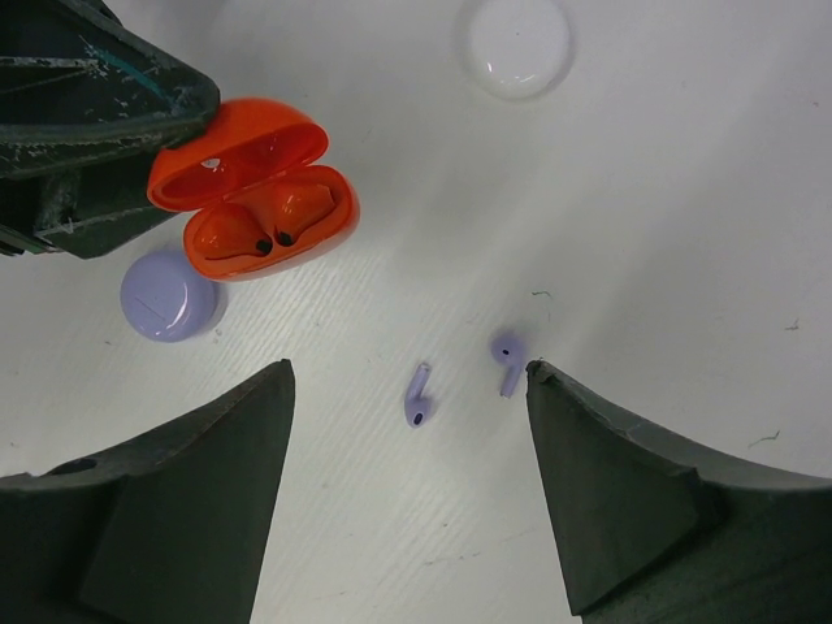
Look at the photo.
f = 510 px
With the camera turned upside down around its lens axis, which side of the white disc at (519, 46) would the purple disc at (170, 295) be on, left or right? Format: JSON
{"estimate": "right"}

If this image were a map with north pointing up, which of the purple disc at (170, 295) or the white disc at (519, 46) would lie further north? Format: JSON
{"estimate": "the white disc"}

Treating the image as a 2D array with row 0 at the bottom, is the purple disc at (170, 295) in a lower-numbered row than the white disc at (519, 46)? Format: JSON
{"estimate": "yes"}

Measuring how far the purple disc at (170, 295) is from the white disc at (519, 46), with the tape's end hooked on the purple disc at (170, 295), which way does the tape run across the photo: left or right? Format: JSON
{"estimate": "right"}

